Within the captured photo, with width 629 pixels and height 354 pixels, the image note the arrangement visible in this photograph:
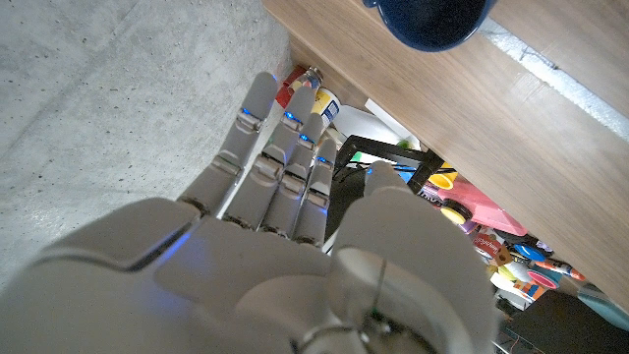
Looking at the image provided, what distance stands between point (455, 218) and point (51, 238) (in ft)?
3.159

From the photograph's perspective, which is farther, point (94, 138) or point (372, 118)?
point (372, 118)

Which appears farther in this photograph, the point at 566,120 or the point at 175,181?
the point at 175,181

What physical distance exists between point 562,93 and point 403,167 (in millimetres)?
410

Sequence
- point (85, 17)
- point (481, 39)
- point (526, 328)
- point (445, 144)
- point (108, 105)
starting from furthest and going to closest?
point (526, 328) > point (445, 144) > point (108, 105) > point (85, 17) > point (481, 39)

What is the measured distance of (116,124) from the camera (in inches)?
15.32

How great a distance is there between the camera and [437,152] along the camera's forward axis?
18.36 inches

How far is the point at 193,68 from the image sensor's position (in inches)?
17.80

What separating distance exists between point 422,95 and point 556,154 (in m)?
0.189

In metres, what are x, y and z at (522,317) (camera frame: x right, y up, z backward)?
(0.763, -0.448, -0.784)

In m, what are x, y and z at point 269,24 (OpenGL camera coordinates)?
(-0.105, 0.379, -0.565)

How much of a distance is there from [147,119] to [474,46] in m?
0.550

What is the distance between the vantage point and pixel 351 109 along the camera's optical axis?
0.765m

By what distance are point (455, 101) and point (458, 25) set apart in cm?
20.0

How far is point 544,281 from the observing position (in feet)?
2.243

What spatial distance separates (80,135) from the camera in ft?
1.148

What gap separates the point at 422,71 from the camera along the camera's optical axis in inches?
13.03

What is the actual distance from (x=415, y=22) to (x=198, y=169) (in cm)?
72.4

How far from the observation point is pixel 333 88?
74.0cm

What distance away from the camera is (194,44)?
418 mm

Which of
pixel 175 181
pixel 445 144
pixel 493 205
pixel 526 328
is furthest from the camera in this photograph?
pixel 526 328

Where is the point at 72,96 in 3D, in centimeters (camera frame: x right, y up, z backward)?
(-33.7, 11.2, -30.9)

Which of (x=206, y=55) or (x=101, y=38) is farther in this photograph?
(x=206, y=55)
